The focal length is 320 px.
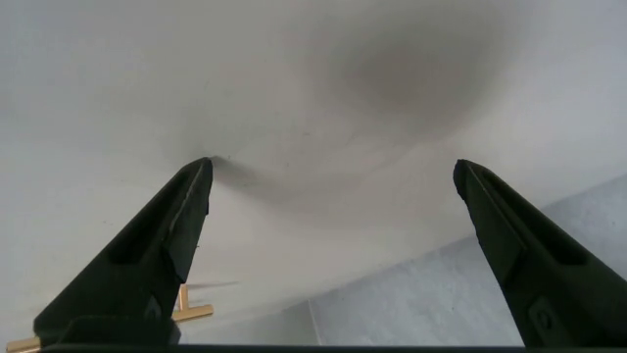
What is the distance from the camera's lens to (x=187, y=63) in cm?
8.6

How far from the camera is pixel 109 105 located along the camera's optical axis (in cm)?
9.1

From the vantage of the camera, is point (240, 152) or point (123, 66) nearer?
point (123, 66)

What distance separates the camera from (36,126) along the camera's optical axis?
0.294 ft

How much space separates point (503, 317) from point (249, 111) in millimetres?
742

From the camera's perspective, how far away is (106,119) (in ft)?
0.310

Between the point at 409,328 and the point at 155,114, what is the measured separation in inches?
33.05

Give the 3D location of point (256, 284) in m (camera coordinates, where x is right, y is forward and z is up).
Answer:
(-0.059, 0.334, -0.112)

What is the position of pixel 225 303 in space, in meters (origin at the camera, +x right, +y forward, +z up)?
(-0.104, 0.382, -0.151)

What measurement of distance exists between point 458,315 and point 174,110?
0.787m

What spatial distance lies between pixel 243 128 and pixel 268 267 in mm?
195

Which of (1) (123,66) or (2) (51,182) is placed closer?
(1) (123,66)

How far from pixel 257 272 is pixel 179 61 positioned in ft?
0.776

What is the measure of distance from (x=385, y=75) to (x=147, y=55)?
0.235 ft

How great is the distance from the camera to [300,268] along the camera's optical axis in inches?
12.48

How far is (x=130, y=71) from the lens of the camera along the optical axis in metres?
0.083

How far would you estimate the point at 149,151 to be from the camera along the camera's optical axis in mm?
112

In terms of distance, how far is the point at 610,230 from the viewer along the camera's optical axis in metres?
0.536

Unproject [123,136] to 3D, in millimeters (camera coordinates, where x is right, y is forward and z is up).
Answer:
(-60, 102, 13)

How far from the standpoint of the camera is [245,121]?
112mm
